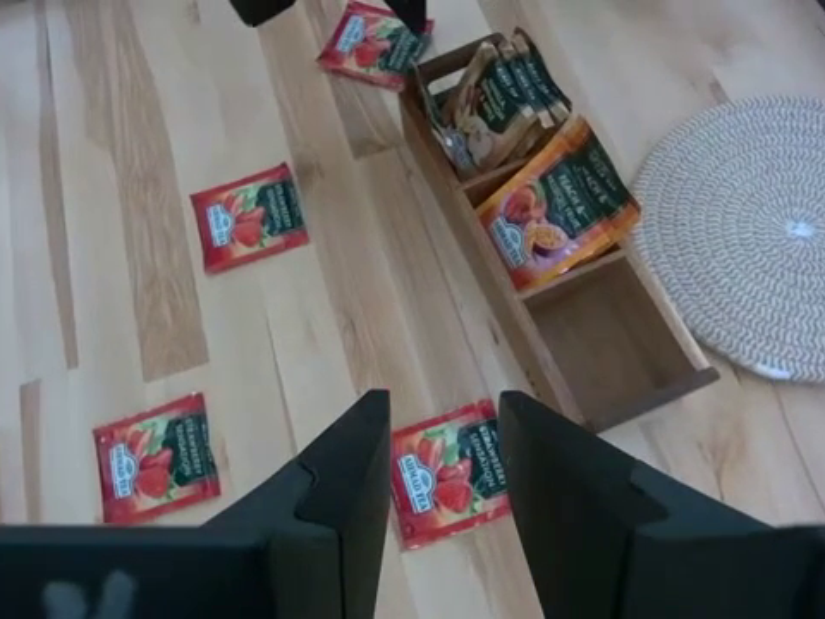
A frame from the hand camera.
Prompt: If we only count the gripper's forward direction, how far is the round white woven disc near (789, 188) from the fingertips? Use inches.
Response: 10.3

Prompt: Must the end effector translate rightward to align with the round white woven disc near (789, 188)? Write 1 for yes and 0 for no.
Response: 1

